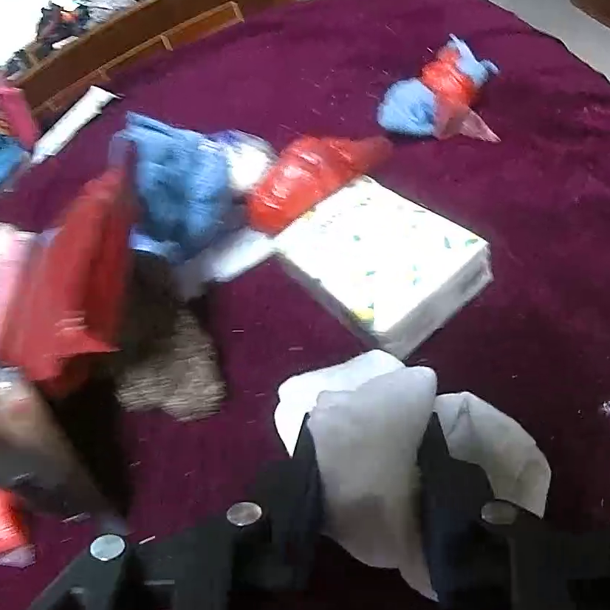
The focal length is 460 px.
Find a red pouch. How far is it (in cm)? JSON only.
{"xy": [314, 168], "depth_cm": 18.7}
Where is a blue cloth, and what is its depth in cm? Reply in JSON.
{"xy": [182, 168], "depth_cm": 16.2}
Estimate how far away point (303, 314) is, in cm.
18.4
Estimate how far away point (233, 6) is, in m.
0.933
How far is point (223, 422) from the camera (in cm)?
16.1
